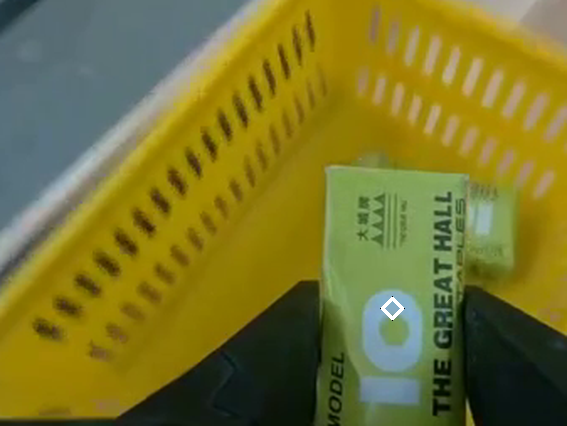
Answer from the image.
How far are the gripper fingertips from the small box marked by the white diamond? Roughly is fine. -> 13mm.
